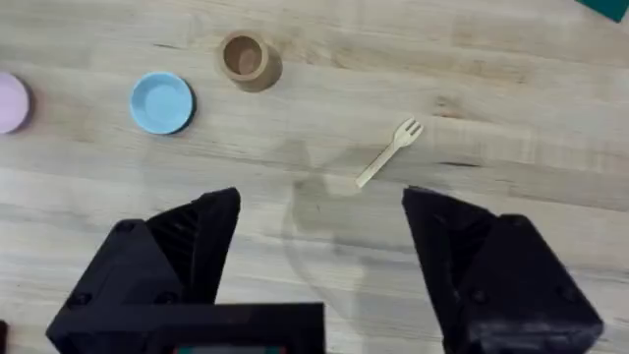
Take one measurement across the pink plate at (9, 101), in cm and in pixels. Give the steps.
Physical size ≈ 6.8 cm
Edges: (15, 76), (15, 130)
Size in the image = 130 - 76 = 54 px
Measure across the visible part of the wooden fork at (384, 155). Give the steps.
Physical size ≈ 11.1 cm
Edges: (356, 183), (418, 122)
Size in the image = sqrt((418 - 356)^2 + (183 - 122)^2) = 87 px
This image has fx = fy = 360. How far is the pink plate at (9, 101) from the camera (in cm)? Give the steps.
Distance from the camera = focal length * physical size / size in the image = 360 * 6.8 / 54 = 45.3 cm
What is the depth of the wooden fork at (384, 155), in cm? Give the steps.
Distance from the camera = focal length * physical size / size in the image = 360 * 11.1 / 87 = 45.9 cm
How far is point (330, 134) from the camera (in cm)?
46.2
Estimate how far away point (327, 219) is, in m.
0.463
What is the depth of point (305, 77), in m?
0.461
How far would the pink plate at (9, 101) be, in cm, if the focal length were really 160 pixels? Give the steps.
Distance from the camera = focal length * physical size / size in the image = 160 * 6.8 / 54 = 20.1 cm
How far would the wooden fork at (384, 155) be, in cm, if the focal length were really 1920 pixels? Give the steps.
Distance from the camera = focal length * physical size / size in the image = 1920 * 11.1 / 87 = 245.0 cm
